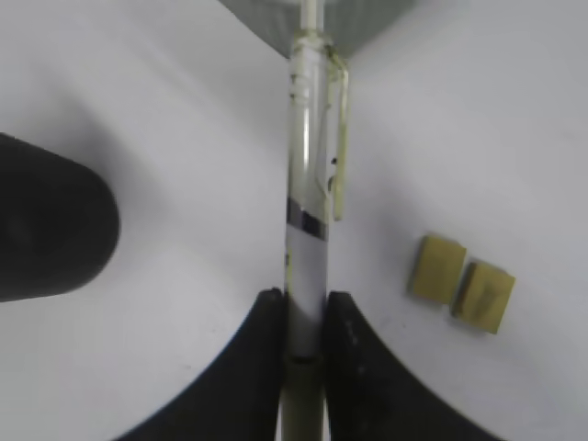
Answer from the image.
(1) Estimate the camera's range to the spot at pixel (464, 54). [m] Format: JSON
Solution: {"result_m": 0.257}
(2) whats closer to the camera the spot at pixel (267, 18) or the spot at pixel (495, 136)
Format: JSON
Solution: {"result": "spot at pixel (267, 18)"}
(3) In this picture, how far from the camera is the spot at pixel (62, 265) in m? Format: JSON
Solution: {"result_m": 0.218}
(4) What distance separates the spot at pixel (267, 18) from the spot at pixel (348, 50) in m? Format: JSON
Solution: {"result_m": 0.068}
